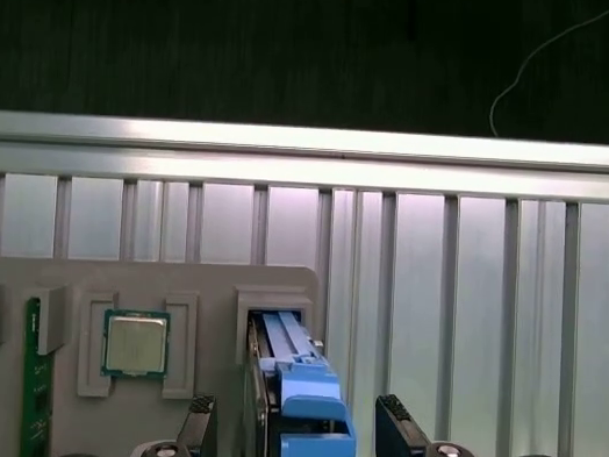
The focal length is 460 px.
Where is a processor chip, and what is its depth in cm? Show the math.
Location: (136, 343)
Edge pixels: (133, 377), (137, 311)
Apparent span = sqrt((137 - 133)^2 + (377 - 311)^2) = 66 px
Actual span: about 3.7 cm
Depth = focal length * actual span / apparent span = 460 * 3.7 / 66 = 25.8 cm
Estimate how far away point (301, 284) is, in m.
0.275
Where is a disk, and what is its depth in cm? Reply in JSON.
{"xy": [302, 400], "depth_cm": 12.0}
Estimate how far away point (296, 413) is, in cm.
12.0
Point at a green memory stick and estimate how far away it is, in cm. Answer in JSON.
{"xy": [30, 395], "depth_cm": 24.3}
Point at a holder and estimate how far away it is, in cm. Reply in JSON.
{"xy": [199, 284], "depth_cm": 27.0}
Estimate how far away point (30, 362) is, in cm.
24.3
